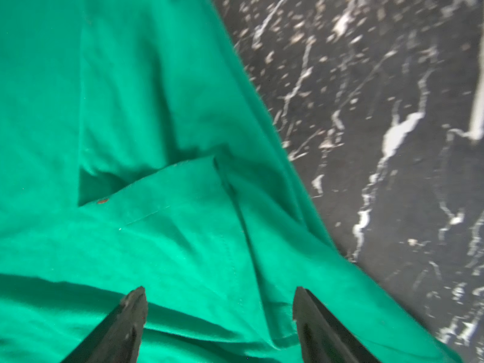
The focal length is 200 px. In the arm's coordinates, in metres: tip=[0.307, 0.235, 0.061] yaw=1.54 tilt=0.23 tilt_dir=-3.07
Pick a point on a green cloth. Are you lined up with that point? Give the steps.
Green cloth: at (99, 100)
Spot straight below the gripper: (223, 243)
Error right in the picture ≈ -0.075 m
Error up in the picture ≈ 0.088 m
Picture right, in the arm's axes = (cos(yaw), sin(yaw)) = (cos(1.54), sin(1.54)) = (0.031, 1.000)
Picture up, in the arm's axes = (-sin(yaw), cos(yaw)) = (-1.000, 0.031)
Move = error right * picture right + error up * picture up = -0.075 * (0.031, 1.000) + 0.088 * (-1.000, 0.031) = (-0.090, -0.072) m
New position = tip + move = (0.307, 0.235) + (-0.090, -0.072) = (0.217, 0.163) m
Length of the move = sqrt((-0.090)^2 + (-0.072)^2) = 0.115 m
Lined up (within 0.02 m)? 0.115 >= 0.02, so no
